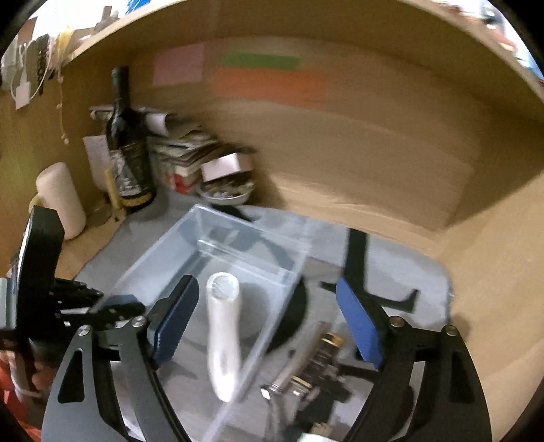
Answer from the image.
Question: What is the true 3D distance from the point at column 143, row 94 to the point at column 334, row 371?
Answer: 66.2 centimetres.

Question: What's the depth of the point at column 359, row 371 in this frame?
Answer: 18.8 centimetres.

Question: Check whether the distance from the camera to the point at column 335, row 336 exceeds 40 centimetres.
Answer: No.

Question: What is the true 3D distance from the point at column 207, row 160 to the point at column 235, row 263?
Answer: 18.6 centimetres.

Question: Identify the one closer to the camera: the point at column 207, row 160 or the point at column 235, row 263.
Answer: The point at column 235, row 263.

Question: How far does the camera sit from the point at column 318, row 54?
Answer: 24.9 centimetres.

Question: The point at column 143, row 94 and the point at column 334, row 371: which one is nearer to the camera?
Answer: The point at column 334, row 371.

